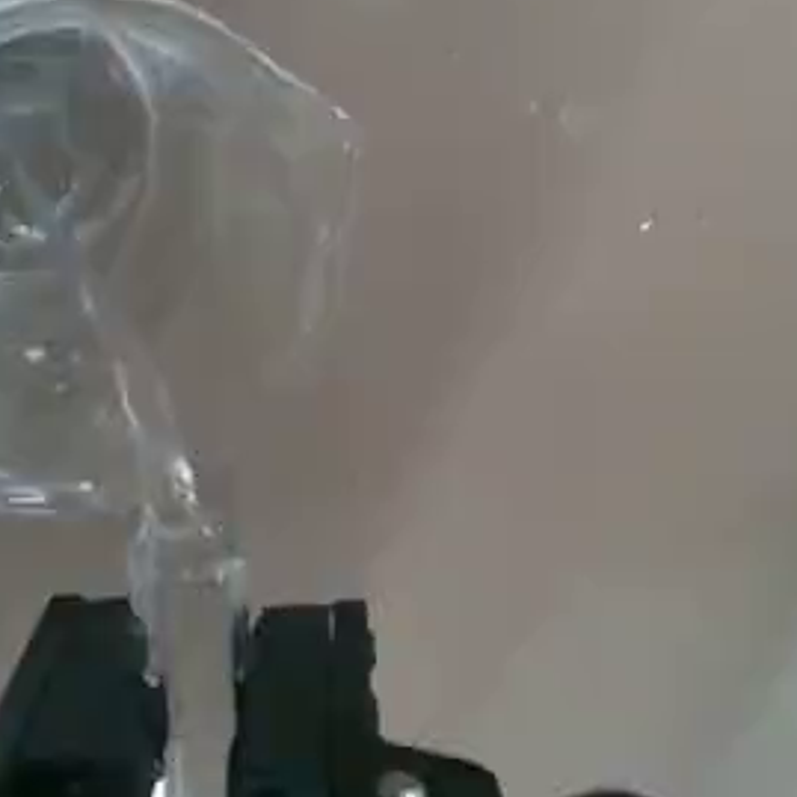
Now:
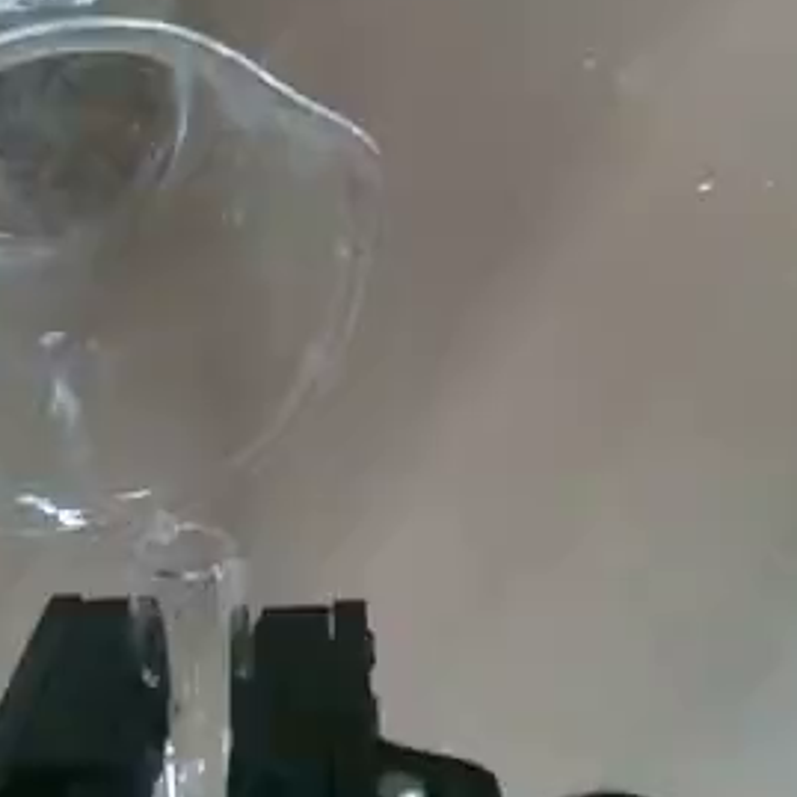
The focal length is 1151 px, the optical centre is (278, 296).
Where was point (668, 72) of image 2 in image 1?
[606, 117]
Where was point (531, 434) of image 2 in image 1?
[498, 472]
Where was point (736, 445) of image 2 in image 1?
[694, 484]
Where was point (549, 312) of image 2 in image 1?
[509, 349]
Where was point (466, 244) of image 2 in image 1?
[428, 282]
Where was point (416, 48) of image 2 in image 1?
[374, 93]
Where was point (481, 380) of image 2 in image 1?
[447, 418]
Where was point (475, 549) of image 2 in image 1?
[449, 593]
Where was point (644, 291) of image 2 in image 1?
[597, 329]
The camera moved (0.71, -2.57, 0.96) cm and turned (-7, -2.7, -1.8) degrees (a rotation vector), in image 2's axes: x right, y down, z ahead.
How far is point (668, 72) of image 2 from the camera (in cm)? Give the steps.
Same point in image 1: (606, 117)
Lens distortion: small
Without the rotation = (606, 117) rotated by (7, 2.7, 1.8) degrees = (683, -23)
Disparity in y = -23 − 72 = -95 px
Pixels from centre = -23 − 296 = -319 px
Depth = (focal length × move down − pixels from centre × move ahead) / disparity = (1151 × (-2.57) − (-319) × 0.96) / (-95) = (-2958.07 − (-306.24)) / (-95) = -2651.83 / (-95) = 27.9 cm
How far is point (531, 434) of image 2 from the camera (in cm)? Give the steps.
Same point in image 1: (498, 472)
Lens distortion: small
Without the rotation = (498, 472) rotated by (7, 2.7, 1.8) degrees = (548, 339)
Disparity in y = 339 − 434 = -95 px
Pixels from centre = 339 − 296 = 43 px
Depth = (focal length × move down − pixels from centre × move ahead) / disparity = (1151 × (-2.57) − 43 × 0.96) / (-95) = (-2958.07 − 41.28) / (-95) = -2999.35 / (-95) = 31.6 cm
